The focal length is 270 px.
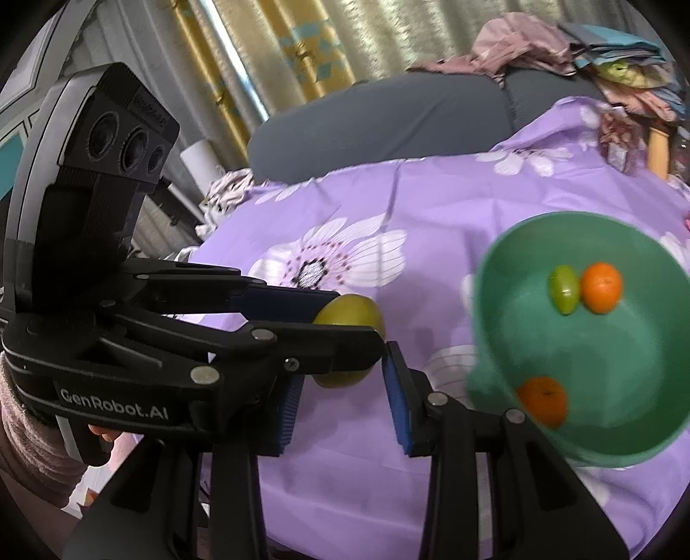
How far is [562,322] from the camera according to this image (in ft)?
0.569

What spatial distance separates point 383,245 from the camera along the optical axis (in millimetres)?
302

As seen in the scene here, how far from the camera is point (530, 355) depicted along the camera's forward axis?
170 millimetres

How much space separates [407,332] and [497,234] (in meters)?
0.176

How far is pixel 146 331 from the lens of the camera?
0.200 feet

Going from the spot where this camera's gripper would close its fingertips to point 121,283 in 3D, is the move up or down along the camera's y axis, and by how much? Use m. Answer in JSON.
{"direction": "up", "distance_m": 0.036}

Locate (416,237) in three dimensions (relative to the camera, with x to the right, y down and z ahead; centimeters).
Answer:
(7.9, -5.0, 29.0)

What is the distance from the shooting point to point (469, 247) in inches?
9.99

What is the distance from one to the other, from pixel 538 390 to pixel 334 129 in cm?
69.1

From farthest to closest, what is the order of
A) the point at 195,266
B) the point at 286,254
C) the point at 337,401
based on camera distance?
the point at 286,254 → the point at 337,401 → the point at 195,266

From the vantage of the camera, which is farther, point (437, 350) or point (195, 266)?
point (437, 350)

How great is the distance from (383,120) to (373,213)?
13.00 inches

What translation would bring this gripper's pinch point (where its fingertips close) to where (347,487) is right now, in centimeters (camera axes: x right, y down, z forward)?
(-0.1, 9.9, 0.6)

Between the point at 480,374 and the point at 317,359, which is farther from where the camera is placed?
the point at 480,374

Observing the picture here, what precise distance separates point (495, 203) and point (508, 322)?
185 mm

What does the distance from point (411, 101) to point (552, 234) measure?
19.79 inches

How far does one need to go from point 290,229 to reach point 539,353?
0.423 meters

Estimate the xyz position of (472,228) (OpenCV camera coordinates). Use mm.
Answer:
(157, -66, 299)

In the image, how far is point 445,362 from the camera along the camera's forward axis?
0.172 metres

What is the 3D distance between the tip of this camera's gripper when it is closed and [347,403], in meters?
0.096

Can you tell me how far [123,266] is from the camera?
0.329 feet

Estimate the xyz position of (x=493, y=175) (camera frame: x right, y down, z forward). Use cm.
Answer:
(24.9, -18.0, 37.5)

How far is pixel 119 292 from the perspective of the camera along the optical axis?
78 mm

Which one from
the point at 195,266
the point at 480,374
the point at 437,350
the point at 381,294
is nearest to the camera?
the point at 480,374

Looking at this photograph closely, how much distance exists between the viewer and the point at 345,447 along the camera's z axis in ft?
0.553

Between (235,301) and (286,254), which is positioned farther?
(286,254)

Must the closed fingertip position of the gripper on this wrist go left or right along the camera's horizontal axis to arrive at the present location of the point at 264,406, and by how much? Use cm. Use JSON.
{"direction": "left", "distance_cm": 2.5}
